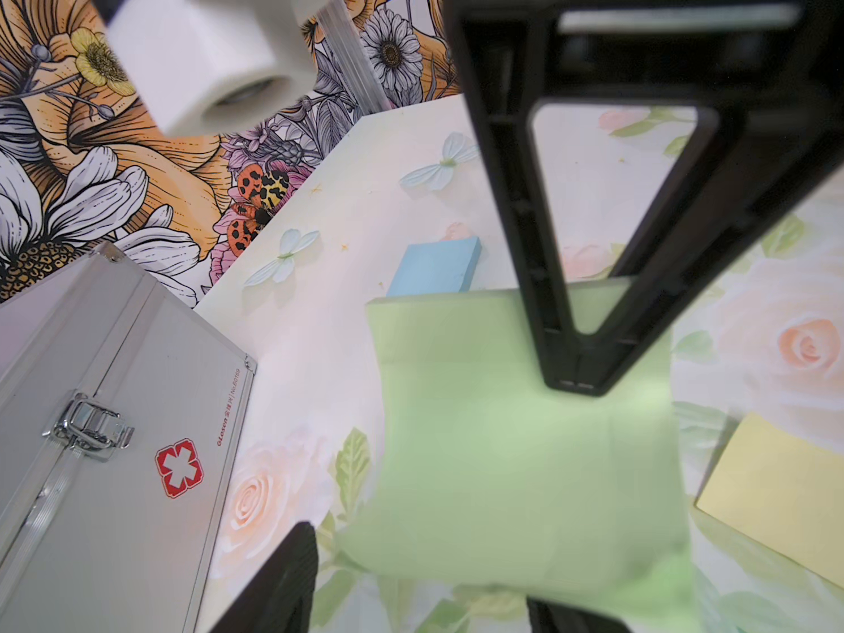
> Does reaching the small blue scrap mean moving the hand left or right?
Right
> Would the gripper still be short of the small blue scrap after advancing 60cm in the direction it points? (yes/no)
No
